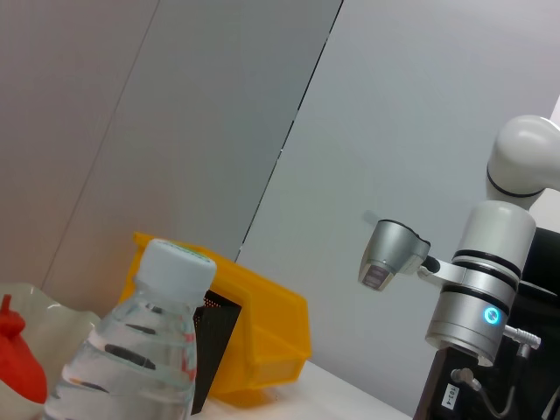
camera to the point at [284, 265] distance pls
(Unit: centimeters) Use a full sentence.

The range from the camera to the point at [284, 265] is 94.6 centimeters.

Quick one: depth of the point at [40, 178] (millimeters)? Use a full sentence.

Measured from the camera, the point at [40, 178] is 552 millimeters away.

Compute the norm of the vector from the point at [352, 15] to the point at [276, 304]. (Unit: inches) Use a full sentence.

The actual distance between the point at [352, 15] and the point at [276, 304] is close to 22.1 inches.

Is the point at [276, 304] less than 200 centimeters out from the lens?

yes

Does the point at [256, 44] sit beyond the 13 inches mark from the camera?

yes

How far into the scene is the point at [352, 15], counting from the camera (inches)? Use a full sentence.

In this image, the depth of the point at [352, 15] is roughly 37.5 inches.

